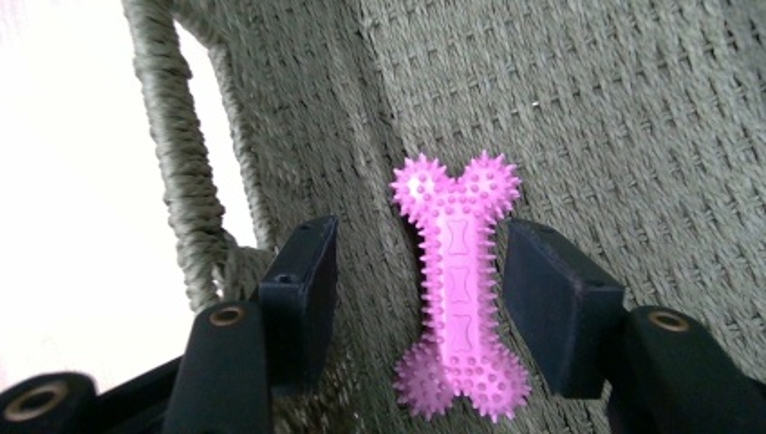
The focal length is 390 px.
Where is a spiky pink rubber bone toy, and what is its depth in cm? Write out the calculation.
Location: (457, 286)
Opposite edges: (457, 178), (463, 395)
Size in pixels = sqrt((463 - 457)^2 + (395 - 178)^2) = 217 px
Physical size: about 9.2 cm
Distance from the camera = focal length * physical size / size in pixels = 390 * 9.2 / 217 = 16.5 cm
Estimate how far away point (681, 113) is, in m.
0.19
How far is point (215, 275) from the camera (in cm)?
9.7
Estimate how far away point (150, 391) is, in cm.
6.3
